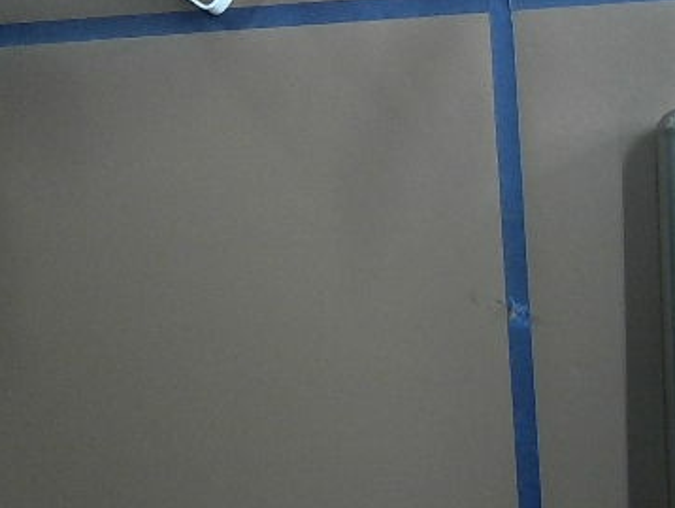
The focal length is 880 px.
**Question:** Is the point at <502, 267> less than 20 centimetres away from where the picture was taken? Yes or no?
**Answer:** no

**Question:** How far apart are the point at <323, 340> and the point at <632, 463> in real space, point to point? Don't use digits.
**Answer:** fourteen centimetres

**Question:** What distance is there between the point at <466, 155> and the point at <180, 473>? Don't use digits.
**Answer:** nineteen centimetres

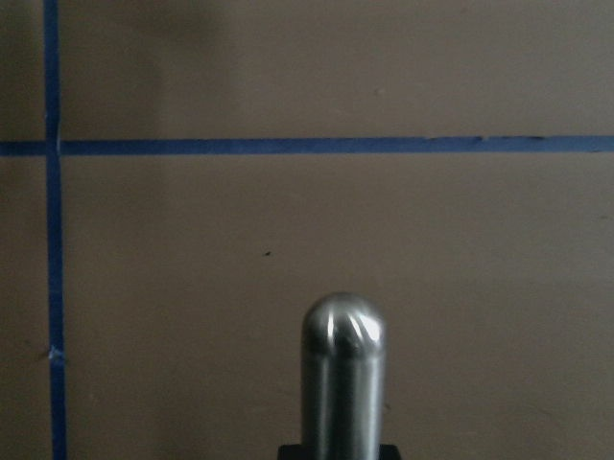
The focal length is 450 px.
**Question:** Is the point at <165, 120> less than 51 centimetres away from where the picture was taken? Yes or no?
**Answer:** yes

**Question:** How far apart are the point at <520, 354> and the point at <294, 192> in real space, point to point? Don't use digits.
**Answer:** seventeen centimetres

**Question:** What distance is there between the point at <165, 120> and the point at <275, 238>? Don't use digits.
**Answer:** ten centimetres

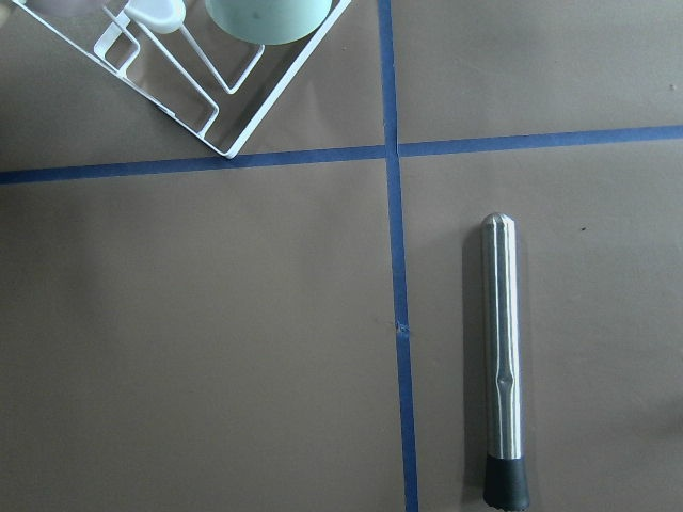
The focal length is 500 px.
**Question:** Is the point at <91, 77> less than 20 centimetres away from where the picture was taken? Yes or no?
**Answer:** no

**Question:** How far apart are the point at <363, 253> and the point at <24, 388> in real space, point to point? Don't use digits.
**Answer:** twenty-eight centimetres

**Question:** What distance is there between the point at <107, 116> and the point at <91, 77>? Don't use digits.
**Answer:** three centimetres

